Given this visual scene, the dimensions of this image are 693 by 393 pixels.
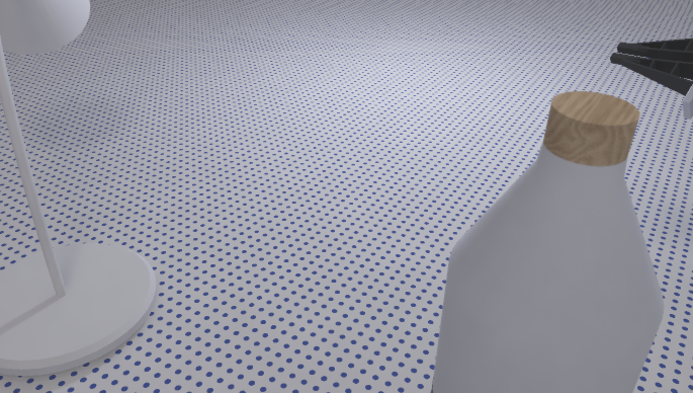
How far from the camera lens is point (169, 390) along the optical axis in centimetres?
48.3

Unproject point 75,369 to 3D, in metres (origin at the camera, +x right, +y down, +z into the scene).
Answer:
(-0.231, 0.147, 0.500)

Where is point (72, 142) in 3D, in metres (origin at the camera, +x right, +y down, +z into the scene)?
(-0.398, -0.079, 0.848)

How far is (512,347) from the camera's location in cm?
22.3

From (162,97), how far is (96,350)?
581 millimetres

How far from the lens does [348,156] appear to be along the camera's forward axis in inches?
32.38

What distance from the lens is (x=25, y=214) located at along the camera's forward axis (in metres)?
0.69

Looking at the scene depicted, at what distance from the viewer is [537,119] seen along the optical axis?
36.83 inches

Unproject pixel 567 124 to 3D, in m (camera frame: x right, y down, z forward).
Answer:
(0.077, -0.025, 0.203)

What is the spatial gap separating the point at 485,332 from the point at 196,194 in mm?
561

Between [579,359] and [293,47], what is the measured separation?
3.577 ft

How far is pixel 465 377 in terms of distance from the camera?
250 millimetres

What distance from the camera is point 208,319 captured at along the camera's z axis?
55.1cm

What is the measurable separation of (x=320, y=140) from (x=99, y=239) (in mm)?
342

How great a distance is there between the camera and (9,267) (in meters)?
0.58

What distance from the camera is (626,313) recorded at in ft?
0.71
